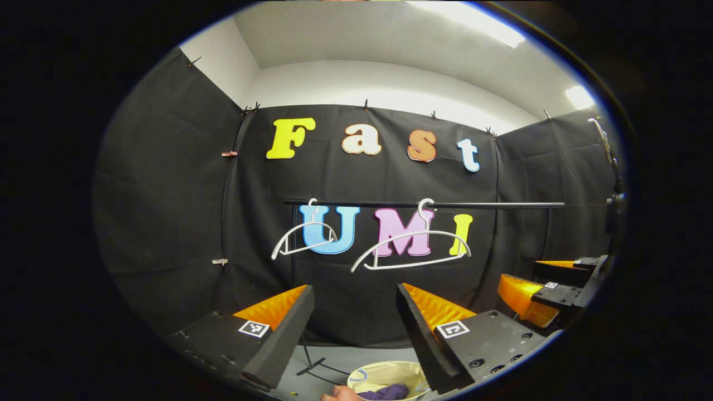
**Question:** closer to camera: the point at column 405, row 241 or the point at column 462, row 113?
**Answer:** The point at column 405, row 241.

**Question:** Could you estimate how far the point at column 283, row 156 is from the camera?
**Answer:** 76.4cm.

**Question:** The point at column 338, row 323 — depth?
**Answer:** 70.8cm.

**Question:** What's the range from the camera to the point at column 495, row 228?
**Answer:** 77.5cm.

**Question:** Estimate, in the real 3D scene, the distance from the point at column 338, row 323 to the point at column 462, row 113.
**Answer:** 158.6cm.

